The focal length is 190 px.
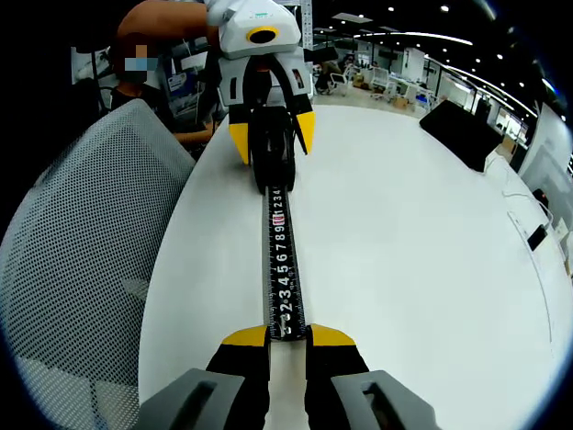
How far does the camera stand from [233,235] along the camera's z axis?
0.18m

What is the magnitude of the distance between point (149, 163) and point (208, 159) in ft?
0.32

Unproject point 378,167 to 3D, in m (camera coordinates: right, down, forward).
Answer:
(0.132, -0.070, 0.253)

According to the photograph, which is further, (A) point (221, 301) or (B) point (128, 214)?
(B) point (128, 214)

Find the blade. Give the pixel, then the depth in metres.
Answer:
(279, 263), 0.148 metres

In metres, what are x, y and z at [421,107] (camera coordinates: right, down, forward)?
(2.788, -2.336, 2.890)

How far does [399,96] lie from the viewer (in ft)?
9.07

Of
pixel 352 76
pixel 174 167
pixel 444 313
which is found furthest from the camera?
pixel 352 76

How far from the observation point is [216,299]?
13.8cm

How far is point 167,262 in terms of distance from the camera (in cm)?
16.2

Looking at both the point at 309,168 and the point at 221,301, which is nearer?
the point at 221,301

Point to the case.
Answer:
(270,152)

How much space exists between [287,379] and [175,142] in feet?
1.16

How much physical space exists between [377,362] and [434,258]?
11.8 centimetres

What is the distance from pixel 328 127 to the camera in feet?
1.14

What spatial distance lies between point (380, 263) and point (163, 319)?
7.72 inches

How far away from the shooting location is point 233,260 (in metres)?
0.16

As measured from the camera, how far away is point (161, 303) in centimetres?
13.2

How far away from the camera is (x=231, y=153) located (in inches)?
11.49
